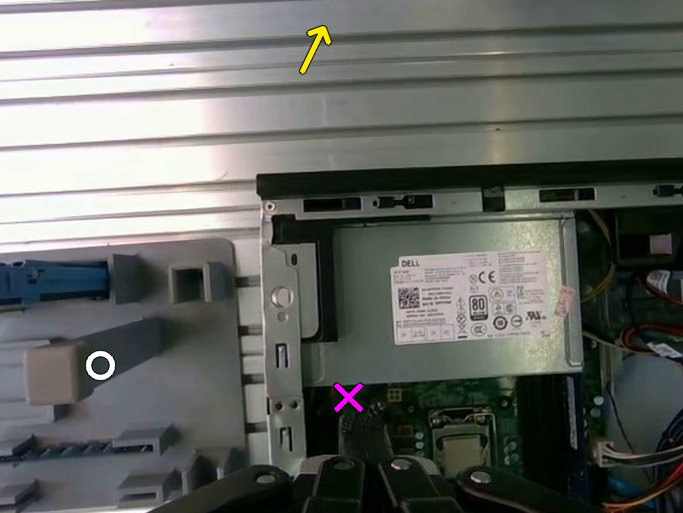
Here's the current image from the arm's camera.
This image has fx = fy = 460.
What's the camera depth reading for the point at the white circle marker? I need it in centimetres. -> 26.4 cm.
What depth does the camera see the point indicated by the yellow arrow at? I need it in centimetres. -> 38.4 cm.
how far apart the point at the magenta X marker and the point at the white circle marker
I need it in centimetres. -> 17.8 cm.
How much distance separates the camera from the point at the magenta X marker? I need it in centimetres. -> 35.8 cm.
